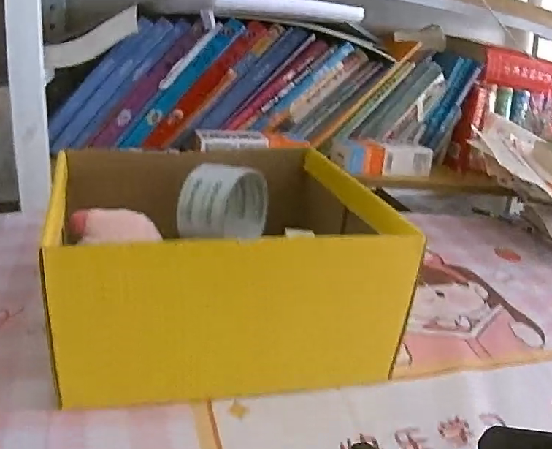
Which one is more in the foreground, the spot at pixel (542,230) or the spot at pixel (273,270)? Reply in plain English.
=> For the spot at pixel (542,230) versus the spot at pixel (273,270), closer to the camera is the spot at pixel (273,270).
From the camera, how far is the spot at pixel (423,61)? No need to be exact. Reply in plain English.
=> From the viewpoint of this photo, the spot at pixel (423,61) is 31 in away.
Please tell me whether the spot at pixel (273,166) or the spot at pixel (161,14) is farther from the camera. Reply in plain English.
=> Of the spot at pixel (273,166) and the spot at pixel (161,14), the more remote from the camera is the spot at pixel (161,14).
